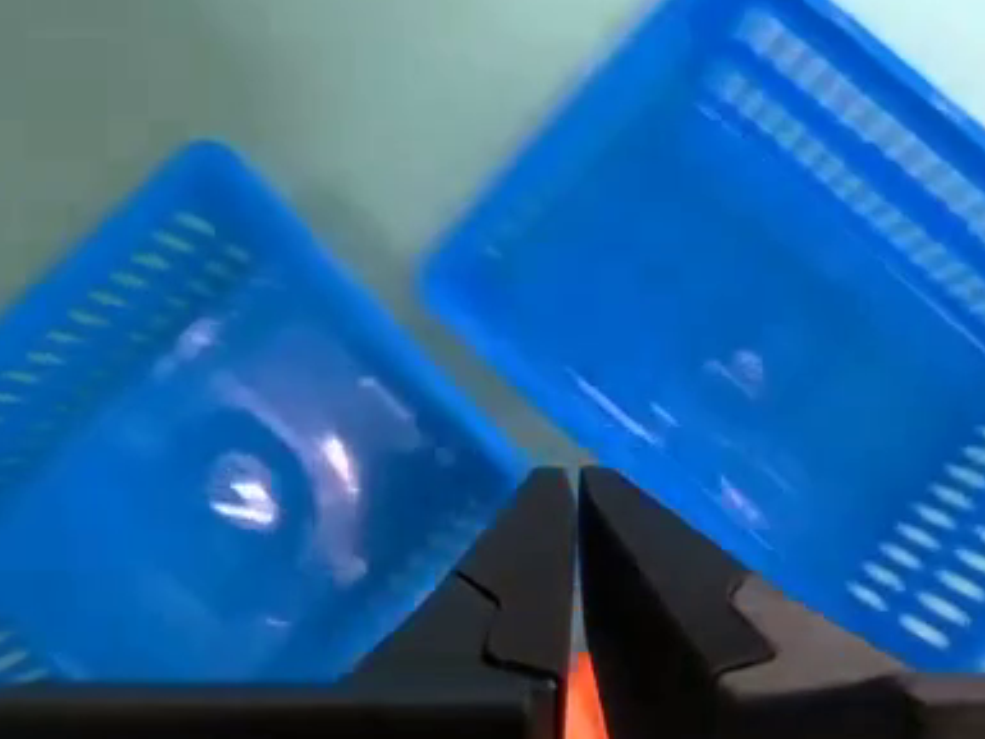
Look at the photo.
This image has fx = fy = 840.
the blue basket @ <791, 295> lateral displacement: 7.0 cm right
TCP to the blue basket @ <791, 295> along tool axis: 13.9 cm
